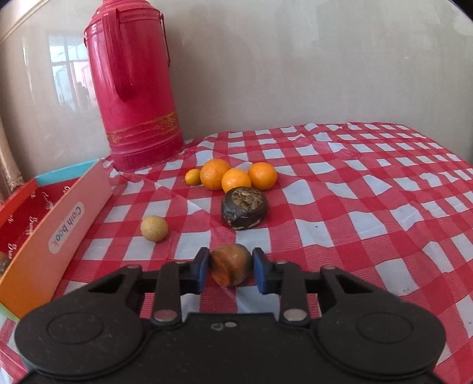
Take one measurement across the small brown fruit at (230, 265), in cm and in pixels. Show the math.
Physical span ≈ 2.8 cm
Opposite edges: (229, 243), (231, 287)
Span in the image = √((231 - 229)² + (287 - 243)²) = 44 px
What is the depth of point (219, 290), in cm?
14.5
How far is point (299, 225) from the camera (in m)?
0.189
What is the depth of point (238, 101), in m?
0.443
